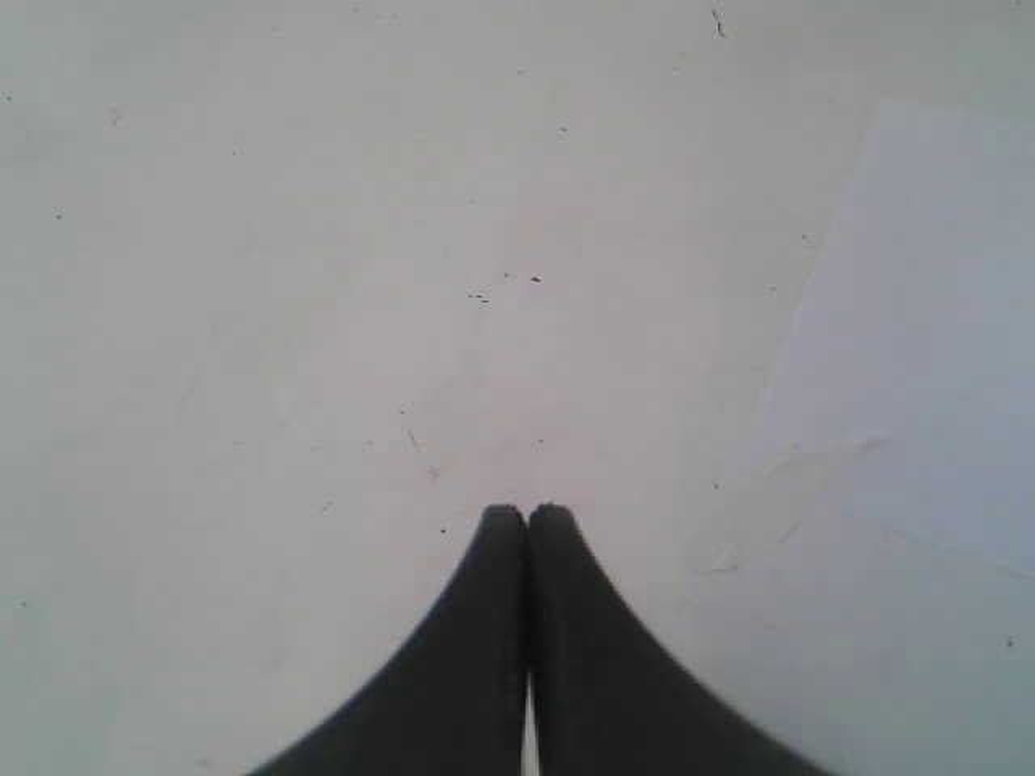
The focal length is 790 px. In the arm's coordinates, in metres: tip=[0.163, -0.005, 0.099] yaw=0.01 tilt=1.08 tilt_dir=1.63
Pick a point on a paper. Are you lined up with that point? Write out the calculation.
Paper: at (937, 340)
Spot straight below the gripper: (554, 767)
Error right in the picture ≈ 0.136 m
Error up in the picture ≈ 0.133 m
Picture right, in the arm's axes = (cos(yaw), sin(yaw)) = (cos(0.01), sin(0.01)) = (1.000, 0.010)
Picture up, in the arm's axes = (-sin(yaw), cos(yaw)) = (-0.010, 1.000)
Move = error right × picture right + error up × picture up = 0.136 × (1.000, 0.010) + 0.133 × (-0.010, 1.000) = (0.135, 0.134) m
Goal = tip + move = (0.163, -0.005) + (0.135, 0.134) = (0.298, 0.129) m
Distance to move = √(0.135² + 0.134²) = 0.190 m
Lined up (within 0.02 m)? 0.190 ≥ 0.02, so no
